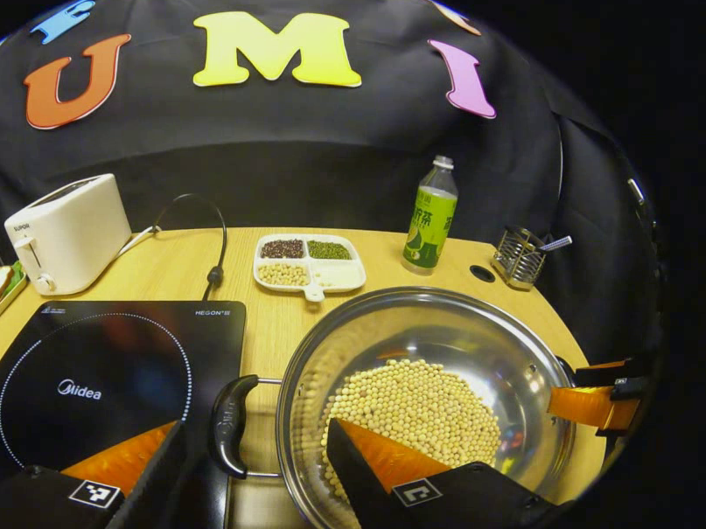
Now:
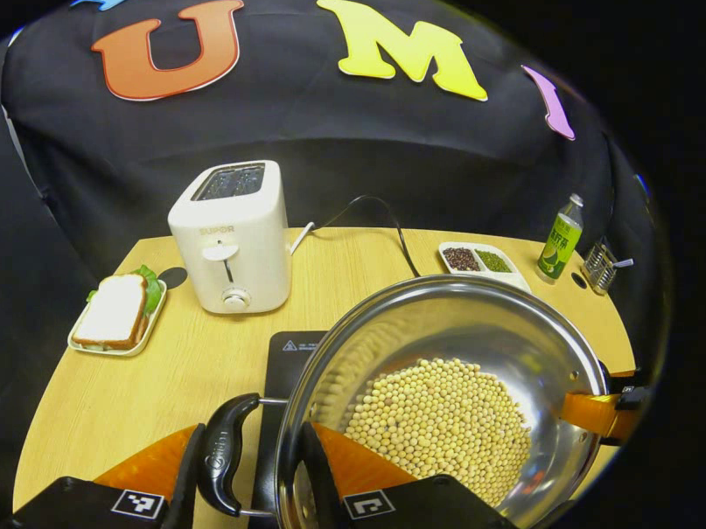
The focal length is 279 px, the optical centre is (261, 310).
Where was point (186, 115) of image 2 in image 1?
[73, 140]
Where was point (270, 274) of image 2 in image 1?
[69, 264]
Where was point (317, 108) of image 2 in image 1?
[168, 123]
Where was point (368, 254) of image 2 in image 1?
[189, 249]
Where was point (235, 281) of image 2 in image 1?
[42, 268]
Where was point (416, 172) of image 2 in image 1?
[268, 171]
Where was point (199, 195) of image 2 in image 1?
[34, 204]
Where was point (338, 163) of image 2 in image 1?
[187, 171]
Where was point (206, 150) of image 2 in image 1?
[85, 168]
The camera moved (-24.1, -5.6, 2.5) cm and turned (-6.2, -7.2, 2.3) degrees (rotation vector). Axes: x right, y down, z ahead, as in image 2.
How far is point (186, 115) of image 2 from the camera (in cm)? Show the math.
Match in image 1: (73, 140)
Lens distortion: too large to triangulate
Depth by eye ≈ 36.3 cm
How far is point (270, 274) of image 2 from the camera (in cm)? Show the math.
Match in image 1: (69, 264)
Lens distortion: too large to triangulate
Depth by eye ≈ 30.3 cm
